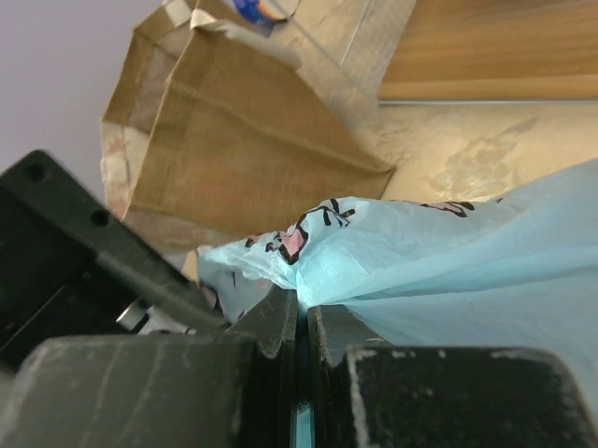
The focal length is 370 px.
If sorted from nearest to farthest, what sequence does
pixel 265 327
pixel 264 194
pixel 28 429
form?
1. pixel 28 429
2. pixel 265 327
3. pixel 264 194

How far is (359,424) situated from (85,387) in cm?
2.3

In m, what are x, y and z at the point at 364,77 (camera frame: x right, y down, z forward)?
(0.085, -0.223, 0.534)

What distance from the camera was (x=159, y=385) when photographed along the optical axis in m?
0.031

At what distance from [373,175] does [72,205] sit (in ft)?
1.104

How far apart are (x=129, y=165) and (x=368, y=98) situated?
34.9 cm

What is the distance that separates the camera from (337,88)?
0.570 metres

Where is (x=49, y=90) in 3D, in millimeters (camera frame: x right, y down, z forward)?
(-419, -228, 591)

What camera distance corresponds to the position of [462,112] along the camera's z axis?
404 mm

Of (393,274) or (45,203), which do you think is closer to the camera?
(393,274)

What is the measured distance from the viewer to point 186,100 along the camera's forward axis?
1.105ft

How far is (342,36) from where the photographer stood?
60.4 cm

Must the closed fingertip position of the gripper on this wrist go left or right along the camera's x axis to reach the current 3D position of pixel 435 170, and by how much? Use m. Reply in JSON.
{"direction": "right", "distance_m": 0.145}

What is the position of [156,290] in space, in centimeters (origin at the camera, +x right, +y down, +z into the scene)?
(-6.0, 2.4, 14.6)

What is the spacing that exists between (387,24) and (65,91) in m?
0.529

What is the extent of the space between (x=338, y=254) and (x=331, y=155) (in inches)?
11.89

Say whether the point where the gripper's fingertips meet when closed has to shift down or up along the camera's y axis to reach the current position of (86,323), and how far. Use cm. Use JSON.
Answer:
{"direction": "down", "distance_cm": 2.8}

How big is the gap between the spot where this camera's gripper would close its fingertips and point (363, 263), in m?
0.038

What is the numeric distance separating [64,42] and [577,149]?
0.728 meters

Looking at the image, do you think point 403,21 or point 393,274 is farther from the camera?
point 403,21

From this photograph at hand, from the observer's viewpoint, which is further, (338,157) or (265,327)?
(338,157)

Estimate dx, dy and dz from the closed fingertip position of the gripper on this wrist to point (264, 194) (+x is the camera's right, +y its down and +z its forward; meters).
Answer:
(-0.044, -0.057, 0.256)

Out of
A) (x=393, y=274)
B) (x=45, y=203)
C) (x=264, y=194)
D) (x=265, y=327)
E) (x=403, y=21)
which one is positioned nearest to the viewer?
(x=265, y=327)

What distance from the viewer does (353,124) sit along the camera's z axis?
52.1 centimetres

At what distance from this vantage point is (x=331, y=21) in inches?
25.19

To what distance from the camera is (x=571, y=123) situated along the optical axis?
324 mm

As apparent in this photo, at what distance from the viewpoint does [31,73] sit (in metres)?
0.573
